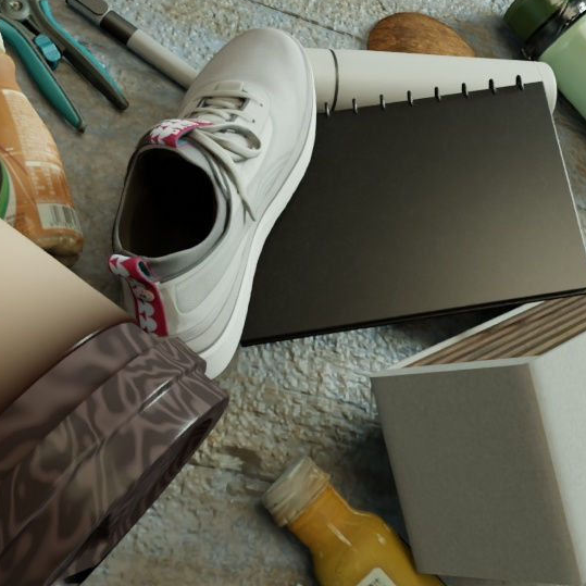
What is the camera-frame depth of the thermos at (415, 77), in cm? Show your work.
Edges: (314, 80), (556, 80)
Real size across the line of sight ≈ 18.6 cm
Apparent size = 556 - 314 = 242 px
Focal length ≈ 1000 px
Depth = focal length × real size / apparent size = 1000 × 18.6 / 242 = 76.9 cm
